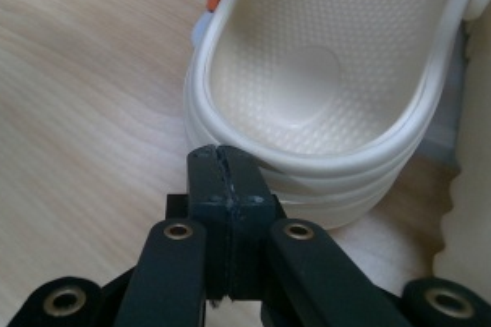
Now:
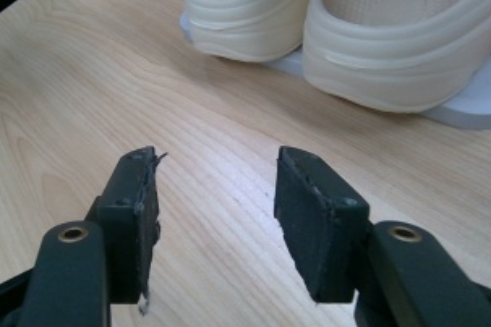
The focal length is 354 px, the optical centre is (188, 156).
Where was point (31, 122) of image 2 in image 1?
out of view
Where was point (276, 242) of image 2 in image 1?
out of view
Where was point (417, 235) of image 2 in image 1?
on the gripper
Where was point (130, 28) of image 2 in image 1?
[100, 42]
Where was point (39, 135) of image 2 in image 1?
out of view
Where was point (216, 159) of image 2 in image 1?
hidden
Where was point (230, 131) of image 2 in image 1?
hidden
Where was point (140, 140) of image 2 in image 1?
hidden
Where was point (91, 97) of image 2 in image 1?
[56, 172]
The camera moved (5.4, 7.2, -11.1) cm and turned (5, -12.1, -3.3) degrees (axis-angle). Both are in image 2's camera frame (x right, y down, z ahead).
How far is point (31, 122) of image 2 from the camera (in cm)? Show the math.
Match in image 1: out of view, so can't triangulate
Depth ≈ 31.1 cm
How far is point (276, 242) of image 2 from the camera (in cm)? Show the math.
Match in image 1: out of view, so can't triangulate
Depth ≈ 18.4 cm
